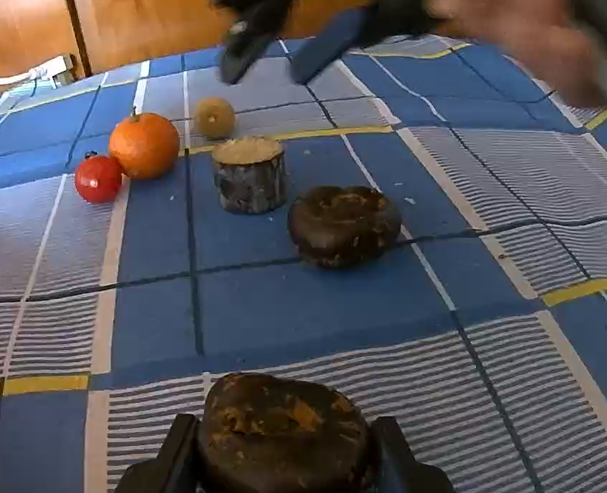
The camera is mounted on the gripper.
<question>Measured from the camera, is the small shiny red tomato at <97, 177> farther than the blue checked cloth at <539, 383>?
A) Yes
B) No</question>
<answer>A)</answer>
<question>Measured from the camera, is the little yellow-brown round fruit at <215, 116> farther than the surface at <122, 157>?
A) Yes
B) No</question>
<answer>A)</answer>
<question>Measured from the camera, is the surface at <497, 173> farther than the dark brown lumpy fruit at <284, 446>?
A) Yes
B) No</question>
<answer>A)</answer>
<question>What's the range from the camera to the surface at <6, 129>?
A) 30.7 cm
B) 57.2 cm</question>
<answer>A)</answer>
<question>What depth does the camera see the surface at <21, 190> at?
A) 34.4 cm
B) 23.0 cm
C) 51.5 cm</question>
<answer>B)</answer>
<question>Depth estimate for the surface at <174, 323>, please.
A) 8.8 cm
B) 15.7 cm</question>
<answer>B)</answer>
